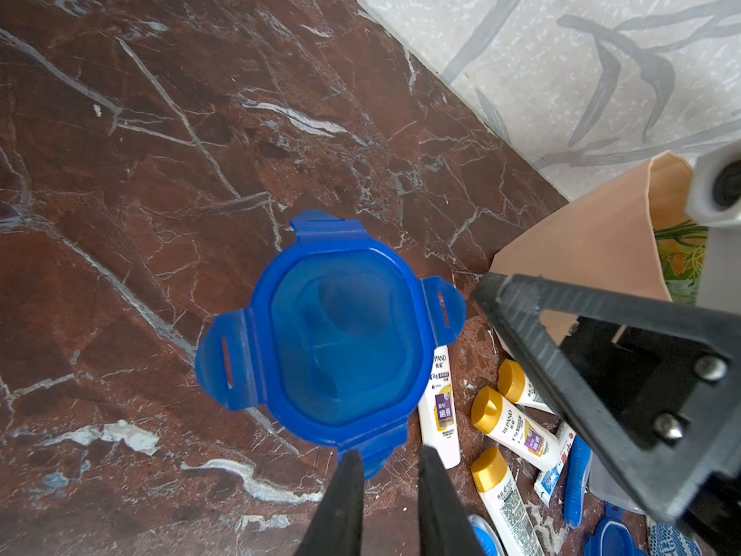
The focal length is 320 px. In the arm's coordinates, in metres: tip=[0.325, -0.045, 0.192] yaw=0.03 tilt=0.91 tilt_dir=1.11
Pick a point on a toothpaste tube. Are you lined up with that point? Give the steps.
Toothpaste tube: pixel (546, 482)
Spot straight below the gripper: (266, 419)
Offset right in the image ≈ 0.312 m
Offset up in the image ≈ -0.075 m
Image right, in the arm's axes = (cos(yaw), sin(yaw)) = (cos(0.03), sin(0.03)) = (1.000, 0.030)
Image up, in the arm's axes = (-sin(yaw), cos(yaw)) = (-0.030, 1.000)
Move = offset right × image right + offset up × image up = 0.312 × (1.000, 0.030) + (-0.075) × (-0.030, 1.000) = (0.314, -0.066) m
New position = tip + move = (0.325, -0.045) + (0.314, -0.066) = (0.639, -0.111) m
Length of the move = √(0.314² + (-0.066)²) = 0.321 m
Lined up (within 0.02 m)? 0.321 ≥ 0.02, so no
